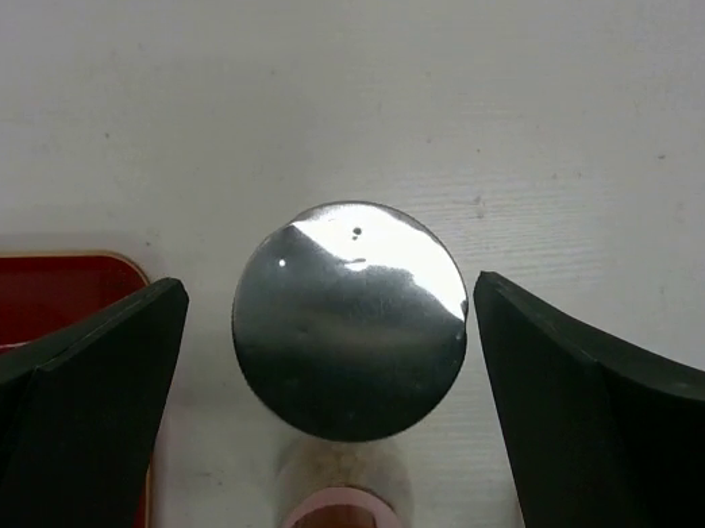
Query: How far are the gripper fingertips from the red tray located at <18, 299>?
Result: Distance is 8.1 in.
